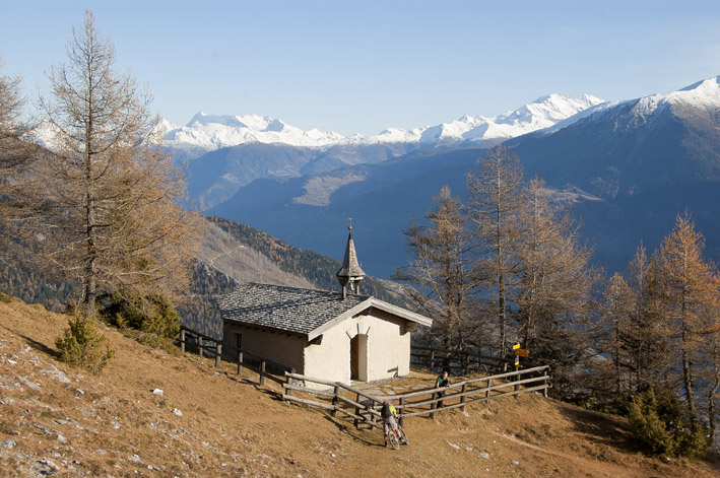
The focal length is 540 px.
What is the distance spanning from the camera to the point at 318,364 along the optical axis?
22.7m

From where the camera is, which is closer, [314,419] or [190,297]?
[314,419]

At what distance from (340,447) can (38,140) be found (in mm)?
24146

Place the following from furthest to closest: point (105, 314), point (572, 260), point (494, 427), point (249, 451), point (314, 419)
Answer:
point (572, 260) → point (105, 314) → point (494, 427) → point (314, 419) → point (249, 451)

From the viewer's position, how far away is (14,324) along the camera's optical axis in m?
17.5

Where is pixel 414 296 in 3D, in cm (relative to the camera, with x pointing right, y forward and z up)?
(355, 3503, -374)

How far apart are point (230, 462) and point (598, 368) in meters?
28.3

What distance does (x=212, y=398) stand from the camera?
1750 centimetres

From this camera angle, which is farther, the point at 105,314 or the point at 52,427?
the point at 105,314

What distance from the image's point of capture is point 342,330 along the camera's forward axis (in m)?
23.6

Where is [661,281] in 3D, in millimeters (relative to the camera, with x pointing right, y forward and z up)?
(17480, 31391, -2472)

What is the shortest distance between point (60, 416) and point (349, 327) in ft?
45.1

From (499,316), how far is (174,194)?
20.6m

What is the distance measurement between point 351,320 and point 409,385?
416 centimetres

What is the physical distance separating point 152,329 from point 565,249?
2455 cm

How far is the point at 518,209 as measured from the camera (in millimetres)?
33281

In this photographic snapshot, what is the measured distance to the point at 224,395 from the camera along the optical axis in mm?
18266

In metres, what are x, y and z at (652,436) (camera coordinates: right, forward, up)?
(12.10, 22.41, -8.19)

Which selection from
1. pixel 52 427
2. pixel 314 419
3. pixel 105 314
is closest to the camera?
pixel 52 427

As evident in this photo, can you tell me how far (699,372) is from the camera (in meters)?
29.4

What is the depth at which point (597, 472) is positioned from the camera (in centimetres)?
2039

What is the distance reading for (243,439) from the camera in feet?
47.6

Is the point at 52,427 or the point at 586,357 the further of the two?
the point at 586,357
